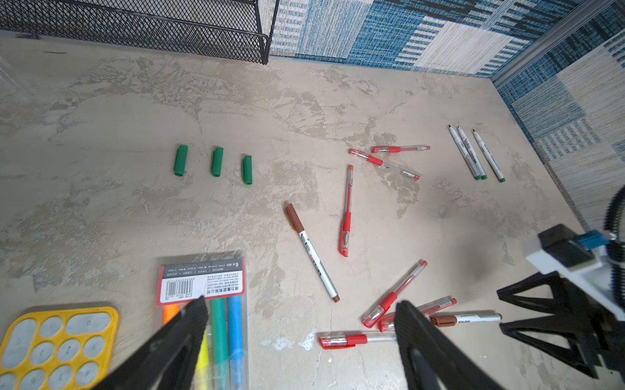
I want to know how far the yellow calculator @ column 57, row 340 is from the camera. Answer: 20 cm.
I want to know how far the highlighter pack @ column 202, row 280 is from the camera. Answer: 25 cm.
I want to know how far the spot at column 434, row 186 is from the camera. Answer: 43 cm.
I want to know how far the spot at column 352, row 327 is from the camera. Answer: 29 cm.
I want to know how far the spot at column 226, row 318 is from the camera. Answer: 25 cm.
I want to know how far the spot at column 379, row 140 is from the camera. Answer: 44 cm.
